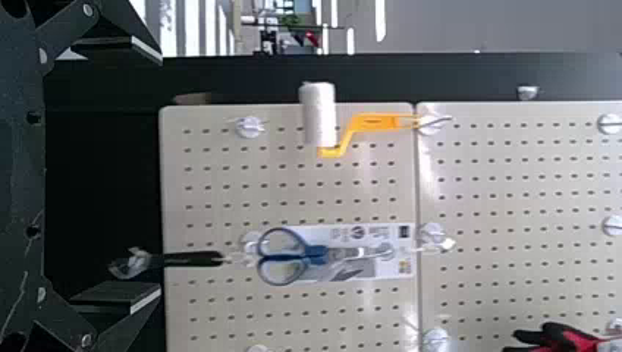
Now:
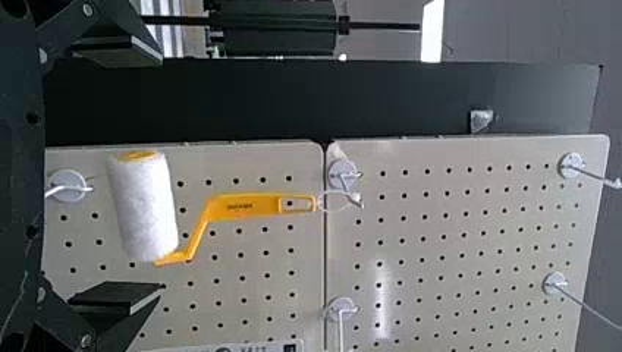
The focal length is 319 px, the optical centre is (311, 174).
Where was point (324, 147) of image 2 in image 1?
[414, 105]
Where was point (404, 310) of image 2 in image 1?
[483, 239]
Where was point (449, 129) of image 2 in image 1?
[503, 98]
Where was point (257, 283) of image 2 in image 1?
[367, 206]
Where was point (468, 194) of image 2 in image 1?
[525, 144]
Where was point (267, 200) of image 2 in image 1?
[389, 118]
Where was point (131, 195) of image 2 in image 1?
[317, 103]
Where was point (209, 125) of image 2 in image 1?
hidden
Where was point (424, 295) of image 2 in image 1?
[498, 227]
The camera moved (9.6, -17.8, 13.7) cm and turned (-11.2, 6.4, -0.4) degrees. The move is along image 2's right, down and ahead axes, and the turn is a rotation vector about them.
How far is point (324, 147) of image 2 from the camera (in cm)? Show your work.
Match in image 1: (414, 105)
Lens distortion: small
Without the rotation = (414, 105) rotated by (11.2, -6.4, 0.4) degrees = (382, 40)
Disparity in y = 40 - 147 = -107 px
Pixels from centre = 40 - 174 = -134 px
Depth = (focal length × move down - pixels from centre × move ahead) / disparity = (319 × (-17.8) - (-134) × 13.7) / (-107) = (-5678.2 - (-1835.8)) / (-107) = -3842.4 / (-107) = 35.9 cm
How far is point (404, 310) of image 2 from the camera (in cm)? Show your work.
Match in image 1: (483, 239)
Lens distortion: small
Without the rotation = (483, 239) rotated by (11.2, -6.4, 0.4) degrees = (436, 175)
Disparity in y = 175 - 310 = -135 px
Pixels from centre = 175 - 174 = 1 px
Depth = (focal length × move down - pixels from centre × move ahead) / disparity = (319 × (-17.8) - 1 × 13.7) / (-135) = (-5678.2 - 13.7) / (-135) = -5691.9 / (-135) = 42.2 cm
